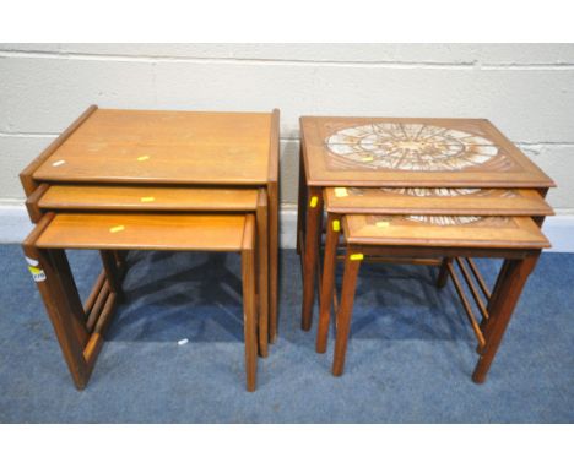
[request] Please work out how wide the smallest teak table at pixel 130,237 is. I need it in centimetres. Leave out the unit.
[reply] 43
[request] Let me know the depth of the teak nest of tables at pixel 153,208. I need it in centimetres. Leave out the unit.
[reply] 110
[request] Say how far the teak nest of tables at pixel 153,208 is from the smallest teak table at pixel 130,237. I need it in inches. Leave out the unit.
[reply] 3
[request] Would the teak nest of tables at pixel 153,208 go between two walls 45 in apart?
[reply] Yes
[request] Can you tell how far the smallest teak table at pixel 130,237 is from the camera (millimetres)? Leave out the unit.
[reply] 1074
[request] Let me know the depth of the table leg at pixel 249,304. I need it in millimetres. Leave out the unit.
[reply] 1139
